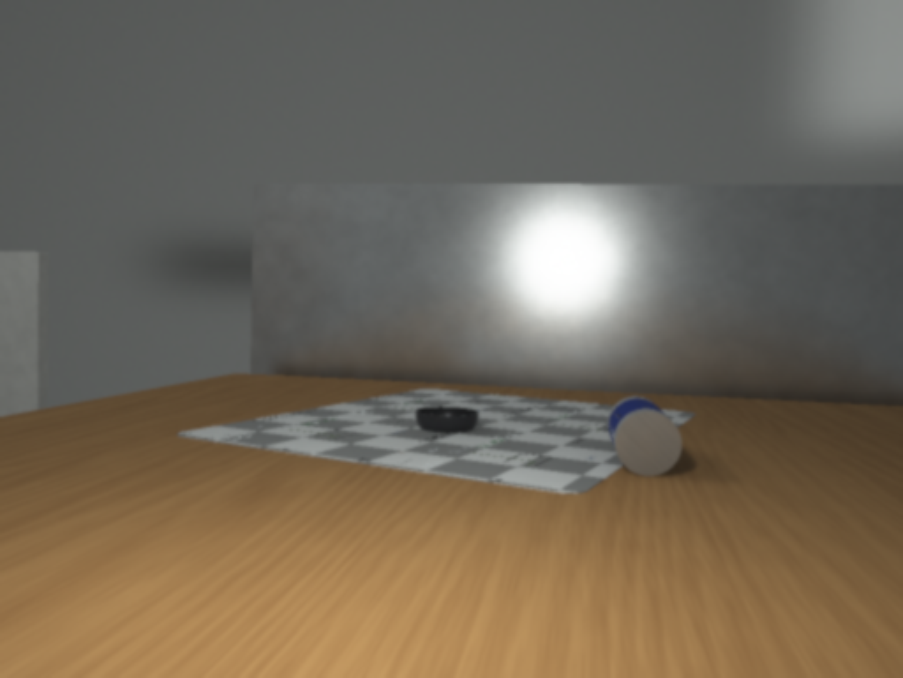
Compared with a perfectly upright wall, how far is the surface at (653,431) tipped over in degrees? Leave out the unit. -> 0
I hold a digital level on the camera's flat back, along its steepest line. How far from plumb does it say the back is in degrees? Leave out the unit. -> 3
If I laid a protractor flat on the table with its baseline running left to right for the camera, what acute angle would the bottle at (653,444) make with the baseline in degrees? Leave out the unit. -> 82
